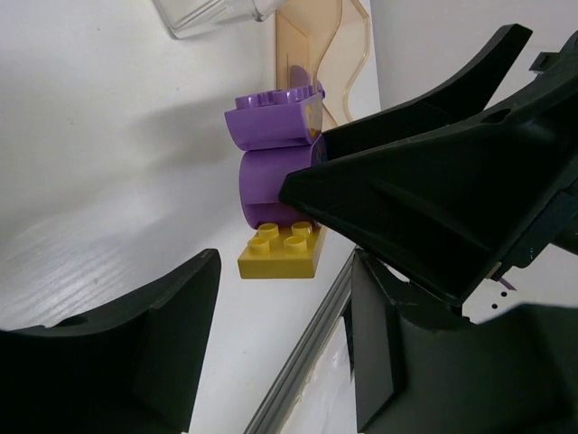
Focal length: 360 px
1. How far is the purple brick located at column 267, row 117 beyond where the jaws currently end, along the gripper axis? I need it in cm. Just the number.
4.0
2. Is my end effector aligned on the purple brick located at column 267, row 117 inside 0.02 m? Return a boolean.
false
